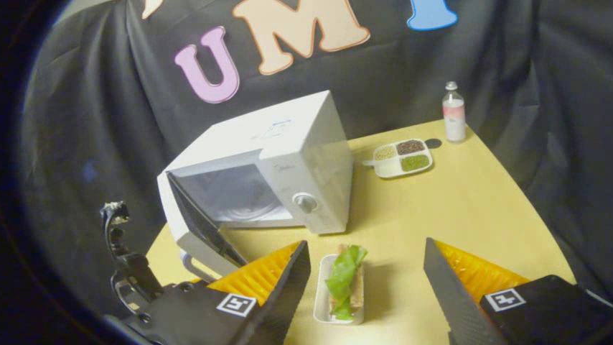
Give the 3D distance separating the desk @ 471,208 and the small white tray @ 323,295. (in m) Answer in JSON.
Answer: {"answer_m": 0.349}
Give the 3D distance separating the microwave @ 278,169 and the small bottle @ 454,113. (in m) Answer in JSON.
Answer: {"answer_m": 0.467}
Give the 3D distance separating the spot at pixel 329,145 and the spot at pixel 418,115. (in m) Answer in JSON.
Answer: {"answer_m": 0.401}
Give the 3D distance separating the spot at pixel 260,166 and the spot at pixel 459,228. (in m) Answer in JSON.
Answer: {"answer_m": 0.390}
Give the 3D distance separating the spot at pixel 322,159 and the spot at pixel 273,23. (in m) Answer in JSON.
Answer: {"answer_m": 0.521}
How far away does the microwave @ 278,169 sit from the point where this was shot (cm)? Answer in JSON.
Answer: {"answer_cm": 39.3}
